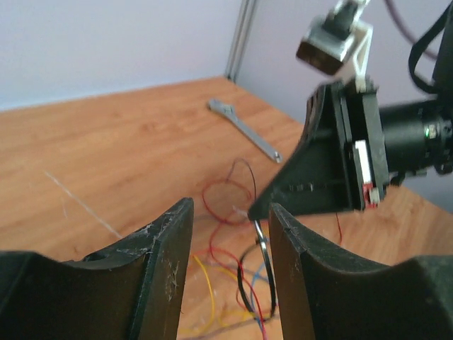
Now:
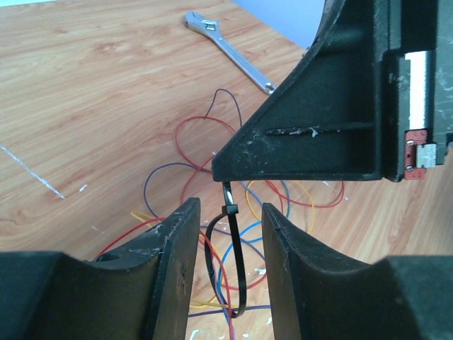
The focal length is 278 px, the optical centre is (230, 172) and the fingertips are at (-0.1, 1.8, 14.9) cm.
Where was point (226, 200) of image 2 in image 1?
[258, 234]
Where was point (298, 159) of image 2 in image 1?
[303, 204]
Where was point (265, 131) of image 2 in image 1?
[281, 187]
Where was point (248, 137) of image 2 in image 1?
[270, 191]
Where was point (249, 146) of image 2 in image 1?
[271, 196]
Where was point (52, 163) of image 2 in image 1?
[113, 212]
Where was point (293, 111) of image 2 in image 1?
[297, 175]
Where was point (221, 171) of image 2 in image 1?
[254, 214]
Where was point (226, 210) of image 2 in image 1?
[259, 242]
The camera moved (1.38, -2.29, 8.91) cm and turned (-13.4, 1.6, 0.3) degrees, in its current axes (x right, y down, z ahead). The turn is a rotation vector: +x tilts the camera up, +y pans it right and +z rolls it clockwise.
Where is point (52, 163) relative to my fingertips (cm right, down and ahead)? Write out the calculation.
In image 1: (113, 212)
Lens distortion: small
Corrected for the turn = (113, 212) rotated by (13.4, -1.6, -0.3) degrees = (105, 147)
Disparity in x = 105 - 52 = 53 px
Pixels from centre = 105 - 230 = -125 px
Depth = (focal length × move right - pixels from centre × move ahead) / disparity = (278 × 1.38 - (-125) × 8.91) / 53 = (383.64 - (-1113.75)) / 53 = 1497.39 / 53 = 28.3 cm
Right of the camera ≈ -18.4 cm
Down from the camera ≈ -1.0 cm
Offset = (right, down, depth) - fingertips = (-18.4, -1.0, 28.3) - (-0.1, 1.8, 14.9) = (-18.3, -2.8, 13.4) cm
Between the fingers? no
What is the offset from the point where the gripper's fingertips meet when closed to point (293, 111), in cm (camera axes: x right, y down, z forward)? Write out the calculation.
In image 1: (297, 175)
Lens distortion: small
Corrected for the turn = (297, 175) rotated by (13.4, -1.6, -0.3) degrees = (290, 109)
Disparity in x = 290 - 293 = -3 px, too small to triangulate
Estimated depth ≈ 13.0 cm
Right of the camera = (x - centre x) × depth / focal length = (293 - 230) × 13.0 / 278 = 2.9 cm
Down from the camera = (y - centre y) × depth / focal length = (111 - 172) × 13.0 / 278 = -2.9 cm
Offset = (right, down, depth) - fingertips = (2.9, -2.9, 13.0) - (-0.1, 1.8, 14.9) = (3.0, -4.7, -1.9) cm
Between the fingers? no
